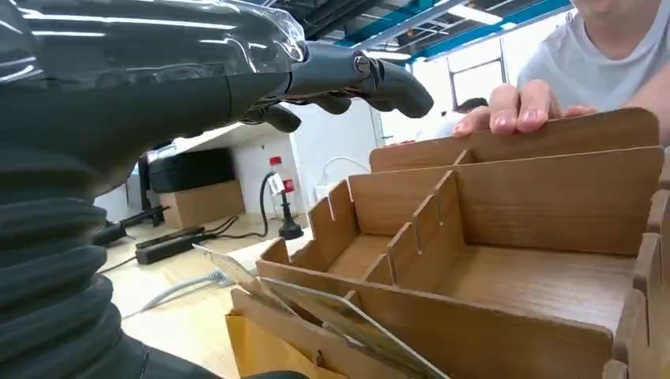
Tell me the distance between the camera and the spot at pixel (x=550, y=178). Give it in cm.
17.8cm
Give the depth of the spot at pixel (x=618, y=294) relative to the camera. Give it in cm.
14.5cm
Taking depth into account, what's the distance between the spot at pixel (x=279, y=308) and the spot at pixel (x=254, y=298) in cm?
2.7cm
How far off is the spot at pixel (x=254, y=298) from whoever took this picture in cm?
19.7cm
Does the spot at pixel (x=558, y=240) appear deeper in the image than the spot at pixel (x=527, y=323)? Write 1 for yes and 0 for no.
1
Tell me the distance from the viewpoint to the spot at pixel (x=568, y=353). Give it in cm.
10.3cm
